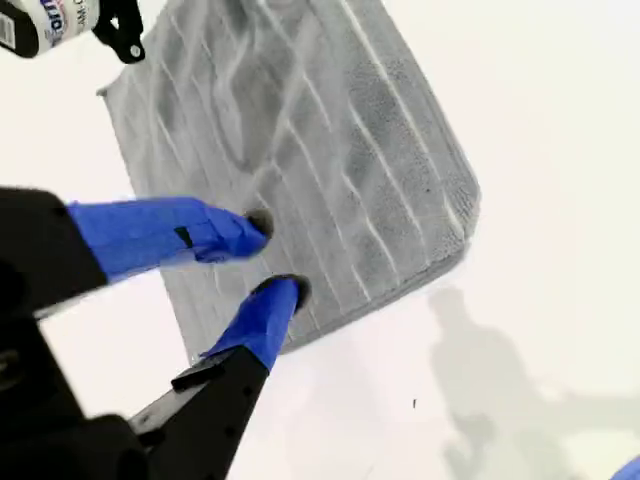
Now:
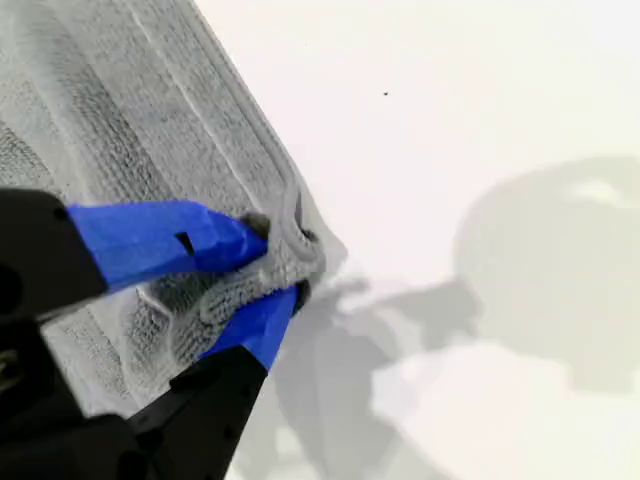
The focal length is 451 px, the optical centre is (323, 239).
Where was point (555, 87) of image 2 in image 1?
out of view
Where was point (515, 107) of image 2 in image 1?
[615, 175]
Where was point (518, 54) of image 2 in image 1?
[617, 146]
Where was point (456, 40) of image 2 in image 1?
[579, 137]
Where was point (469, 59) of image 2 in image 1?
[587, 147]
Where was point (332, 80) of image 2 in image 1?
[501, 156]
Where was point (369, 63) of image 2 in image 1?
[525, 147]
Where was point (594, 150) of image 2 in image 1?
out of view
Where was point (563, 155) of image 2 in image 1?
out of view
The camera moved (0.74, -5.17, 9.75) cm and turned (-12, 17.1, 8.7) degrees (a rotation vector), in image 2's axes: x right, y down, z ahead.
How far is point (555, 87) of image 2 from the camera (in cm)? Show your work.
Match in image 1: out of view, so can't triangulate
Depth by eye ≈ 11.3 cm
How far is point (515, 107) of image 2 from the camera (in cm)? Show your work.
Match in image 1: (615, 175)
Lens distortion: small
Without the rotation = (615, 175) rotated by (12, -17.1, -8.7) degrees = (443, 58)
Parallax in x = 443 - 515 = -72 px
Pixels from centre = 443 - 323 = 120 px
Depth = (focal length * move right - pixels from centre * move ahead) / parallax = (451 * 0.74 - 120 * 9.75) / (-72) = (333.74 - 1170) / (-72) = -836.26 / (-72) = 11.6 cm
